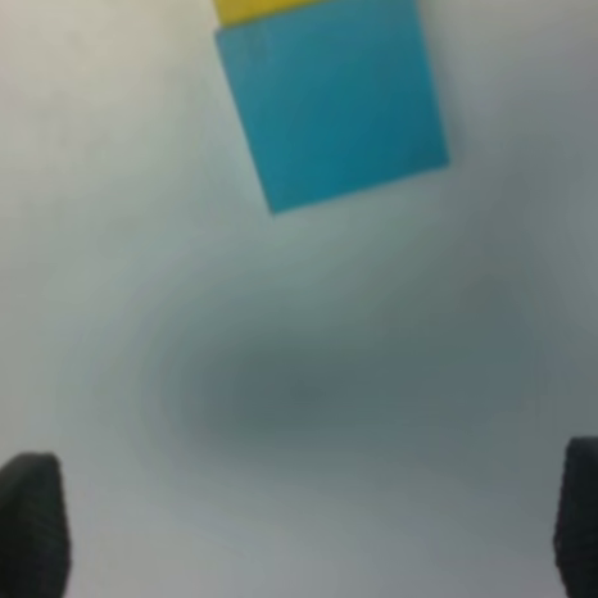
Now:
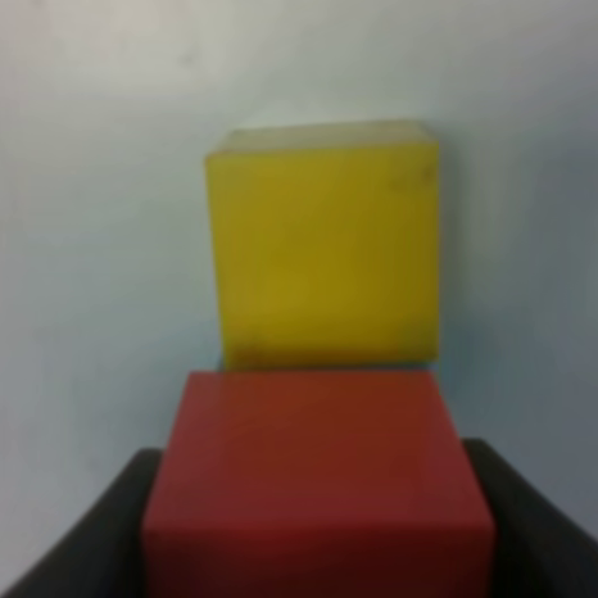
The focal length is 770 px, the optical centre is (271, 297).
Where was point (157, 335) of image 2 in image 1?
[153, 109]
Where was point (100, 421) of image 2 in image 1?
[118, 208]
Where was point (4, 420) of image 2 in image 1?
[29, 225]
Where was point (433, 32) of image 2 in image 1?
out of view
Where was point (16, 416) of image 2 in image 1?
[39, 219]
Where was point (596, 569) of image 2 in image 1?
on the gripper
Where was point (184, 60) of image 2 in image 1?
out of view
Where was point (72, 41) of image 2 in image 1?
out of view
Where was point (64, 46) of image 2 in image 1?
out of view
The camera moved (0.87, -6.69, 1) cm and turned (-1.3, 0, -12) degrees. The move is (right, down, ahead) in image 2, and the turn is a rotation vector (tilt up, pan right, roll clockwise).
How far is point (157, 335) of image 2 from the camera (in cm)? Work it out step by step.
Same point in image 1: (153, 109)
Lens distortion: small
Without the rotation = (153, 109) rotated by (1.3, 0, 12) degrees = (196, 70)
Parallax in y = 70 - 335 = -265 px
Pixels from centre = 70 - 297 = -227 px
Depth = (focal length * move down - pixels from centre * move ahead) / parallax = (770 * (-6.69) - (-227) * 1) / (-265) = (-5151.3 - (-227)) / (-265) = -4924.3 / (-265) = 18.6 cm
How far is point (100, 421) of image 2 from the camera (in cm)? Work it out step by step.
Same point in image 1: (118, 208)
Lens distortion: small
Without the rotation = (118, 208) rotated by (1.3, 0, 12) degrees = (141, 160)
Parallax in y = 160 - 421 = -261 px
Pixels from centre = 160 - 297 = -137 px
Depth = (focal length * move down - pixels from centre * move ahead) / parallax = (770 * (-6.69) - (-137) * 1) / (-261) = (-5151.3 - (-137)) / (-261) = -5014.3 / (-261) = 19.2 cm
